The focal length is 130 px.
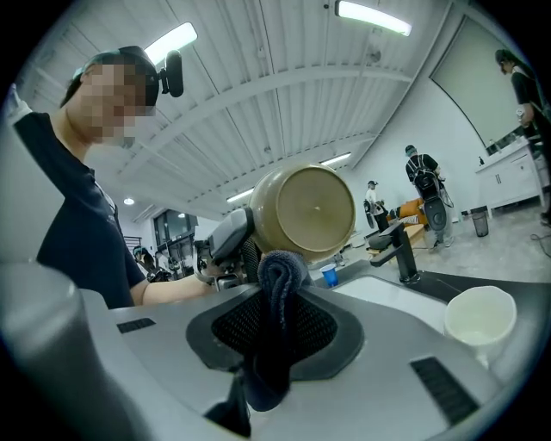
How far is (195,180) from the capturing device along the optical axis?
257.9cm

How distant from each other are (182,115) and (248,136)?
1.134m

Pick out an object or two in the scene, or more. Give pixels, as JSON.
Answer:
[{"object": "cloth", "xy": [275, 327]}]

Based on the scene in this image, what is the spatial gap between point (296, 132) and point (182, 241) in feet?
22.253

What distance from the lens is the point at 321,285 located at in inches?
23.89

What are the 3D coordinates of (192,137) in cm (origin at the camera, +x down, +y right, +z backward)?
(-126.8, -129.7, -161.0)

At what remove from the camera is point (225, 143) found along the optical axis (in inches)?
79.63

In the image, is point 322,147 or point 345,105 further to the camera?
point 322,147

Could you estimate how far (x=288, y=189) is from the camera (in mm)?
99

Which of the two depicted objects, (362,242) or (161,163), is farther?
(362,242)

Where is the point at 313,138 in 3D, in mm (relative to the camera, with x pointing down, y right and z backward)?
(-1869, 861, -2654)

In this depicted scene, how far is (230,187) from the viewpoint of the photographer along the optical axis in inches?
128.67

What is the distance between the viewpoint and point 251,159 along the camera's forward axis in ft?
8.902

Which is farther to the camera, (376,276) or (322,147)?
(322,147)

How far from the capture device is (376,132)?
2.645m

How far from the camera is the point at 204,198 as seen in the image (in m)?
3.343

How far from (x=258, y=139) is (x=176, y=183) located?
1.989 meters

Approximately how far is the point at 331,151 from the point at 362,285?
3.609m
